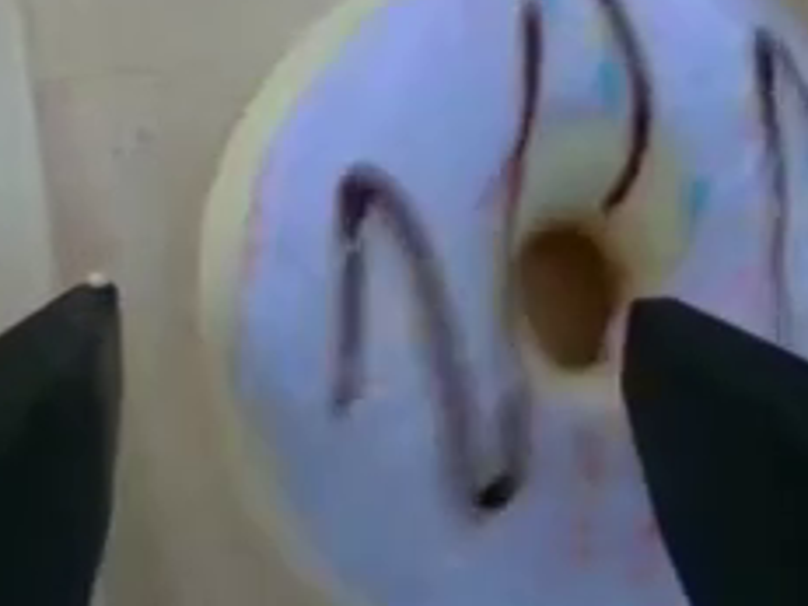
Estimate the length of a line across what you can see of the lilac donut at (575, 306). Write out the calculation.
Real span ~ 7.8 cm
Edge pixels: (322, 585), (778, 9)
Span in pixels = sqrt((778 - 322)**2 + (585 - 9)**2) = 735 px
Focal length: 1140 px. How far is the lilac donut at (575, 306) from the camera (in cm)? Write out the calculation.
Distance from the camera = focal length * real span / span in pixels = 1140 * 7.8 / 735 = 12.1 cm
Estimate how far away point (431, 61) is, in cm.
11.3
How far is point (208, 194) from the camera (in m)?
0.134
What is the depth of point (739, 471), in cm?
8.7
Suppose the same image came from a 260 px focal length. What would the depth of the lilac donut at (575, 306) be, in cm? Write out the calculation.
Distance from the camera = focal length * real span / span in pixels = 260 * 7.8 / 735 = 2.8 cm
